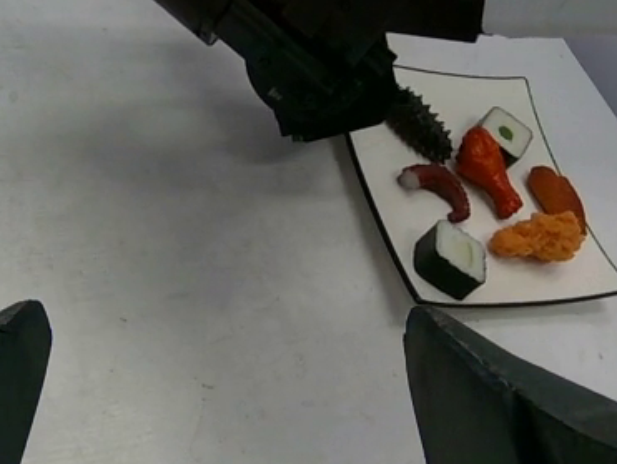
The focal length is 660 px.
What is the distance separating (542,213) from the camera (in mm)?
549

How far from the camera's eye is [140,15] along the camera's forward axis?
0.459 m

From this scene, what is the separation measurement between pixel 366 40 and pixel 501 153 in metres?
0.314

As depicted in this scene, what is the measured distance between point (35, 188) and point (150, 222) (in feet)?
0.220

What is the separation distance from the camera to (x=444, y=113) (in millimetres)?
573

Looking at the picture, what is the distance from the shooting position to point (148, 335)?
34.2 centimetres

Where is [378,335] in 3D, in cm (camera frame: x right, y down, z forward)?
(4.3, 6.5, 41.7)

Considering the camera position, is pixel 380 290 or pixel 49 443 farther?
pixel 380 290

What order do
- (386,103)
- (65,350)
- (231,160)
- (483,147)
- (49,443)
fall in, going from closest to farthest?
(49,443) → (65,350) → (386,103) → (231,160) → (483,147)

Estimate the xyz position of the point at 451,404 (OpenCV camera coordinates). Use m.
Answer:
(0.025, 0.031, 0.117)

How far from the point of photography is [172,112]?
0.427 metres

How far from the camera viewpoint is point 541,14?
8.97 inches

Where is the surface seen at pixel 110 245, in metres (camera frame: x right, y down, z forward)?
(-0.111, 0.007, 0.357)

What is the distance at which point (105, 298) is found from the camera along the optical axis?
340 mm

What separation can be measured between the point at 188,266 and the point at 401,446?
162mm

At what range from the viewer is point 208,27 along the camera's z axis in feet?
0.947

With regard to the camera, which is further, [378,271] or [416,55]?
[416,55]

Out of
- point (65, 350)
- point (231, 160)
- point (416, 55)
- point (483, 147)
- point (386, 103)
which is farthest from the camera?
point (416, 55)

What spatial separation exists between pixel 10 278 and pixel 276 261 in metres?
0.158

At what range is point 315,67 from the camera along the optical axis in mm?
282

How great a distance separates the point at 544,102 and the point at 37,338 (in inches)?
24.16

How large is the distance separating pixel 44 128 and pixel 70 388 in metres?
0.158

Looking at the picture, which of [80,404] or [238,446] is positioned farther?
[238,446]
